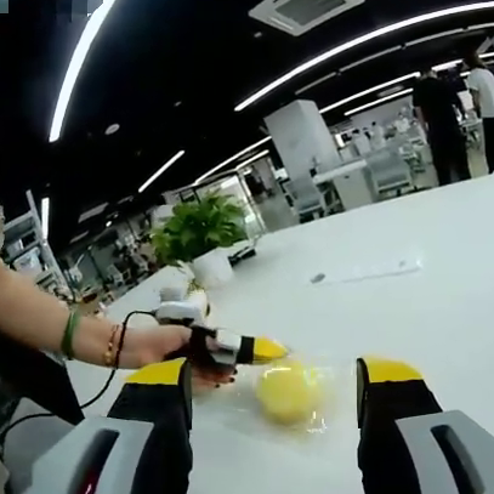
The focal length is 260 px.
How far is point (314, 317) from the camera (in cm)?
47.5
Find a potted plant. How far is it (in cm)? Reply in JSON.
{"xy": [205, 226], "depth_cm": 86.3}
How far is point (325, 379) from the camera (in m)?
0.32
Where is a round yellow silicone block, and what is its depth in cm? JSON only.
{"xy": [287, 390], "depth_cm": 28.1}
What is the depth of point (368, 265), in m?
0.57
